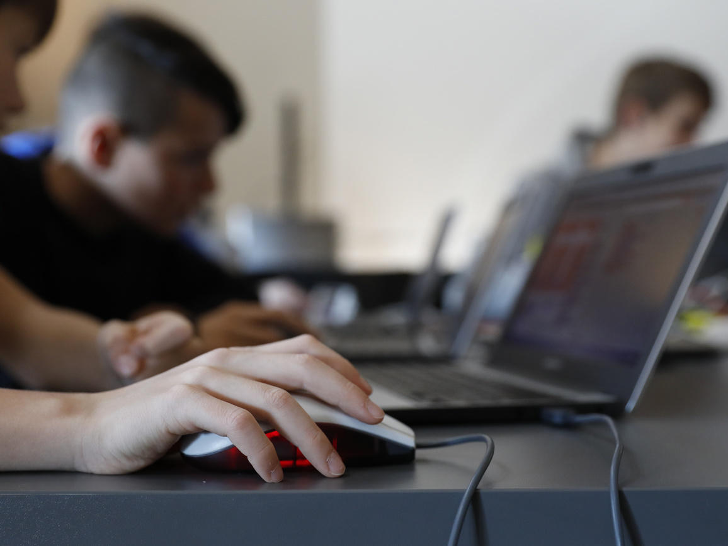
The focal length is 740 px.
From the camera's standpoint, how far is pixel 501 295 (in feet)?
4.27

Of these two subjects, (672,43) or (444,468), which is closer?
(444,468)

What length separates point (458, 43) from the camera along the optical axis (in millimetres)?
4504

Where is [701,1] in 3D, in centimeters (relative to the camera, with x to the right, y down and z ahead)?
(192, -154, 421)

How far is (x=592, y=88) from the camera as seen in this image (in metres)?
4.41

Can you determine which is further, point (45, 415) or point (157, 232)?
point (157, 232)

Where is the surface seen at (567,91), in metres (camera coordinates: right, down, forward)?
(1.22, -1.09, 4.43)

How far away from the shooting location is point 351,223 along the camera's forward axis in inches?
185

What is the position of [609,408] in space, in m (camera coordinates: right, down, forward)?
(0.20, 0.11, 0.59)

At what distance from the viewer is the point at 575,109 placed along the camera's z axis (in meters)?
4.43

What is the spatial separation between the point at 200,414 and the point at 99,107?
4.29 ft

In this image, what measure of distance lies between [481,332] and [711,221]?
2.43ft

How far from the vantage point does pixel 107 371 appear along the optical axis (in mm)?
724

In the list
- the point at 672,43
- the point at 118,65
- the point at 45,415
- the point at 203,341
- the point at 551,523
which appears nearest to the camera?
the point at 551,523

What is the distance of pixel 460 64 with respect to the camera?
14.8ft

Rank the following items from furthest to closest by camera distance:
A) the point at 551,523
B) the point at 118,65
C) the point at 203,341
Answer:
1. the point at 118,65
2. the point at 203,341
3. the point at 551,523

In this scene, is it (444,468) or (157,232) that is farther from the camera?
(157,232)

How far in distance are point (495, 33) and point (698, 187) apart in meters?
4.12

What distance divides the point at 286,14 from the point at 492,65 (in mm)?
1280

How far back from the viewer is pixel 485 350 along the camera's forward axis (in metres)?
1.22

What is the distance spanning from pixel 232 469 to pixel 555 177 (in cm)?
116

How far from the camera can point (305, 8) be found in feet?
14.7

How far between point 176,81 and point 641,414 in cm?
120
